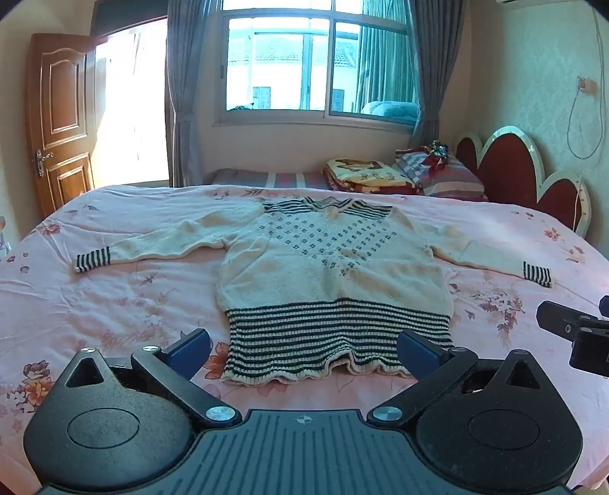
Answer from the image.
From where the picture was taken, the folded blanket @ (365, 175) is about 1.77 m away.
The distance from the camera to the red scalloped headboard @ (525, 171) is 1.37 m.
The distance between the lens and the spot at (342, 106) is 2.16 m.
The z-distance from the camera to the pink floral bedsheet @ (114, 305) is 0.36 m.
In the depth comparison of the cream knit sweater @ (331, 267) and the spot at (502, 64), the closer one is the cream knit sweater @ (331, 267).
The camera is separated from the spot at (406, 108) by 2.26 m.
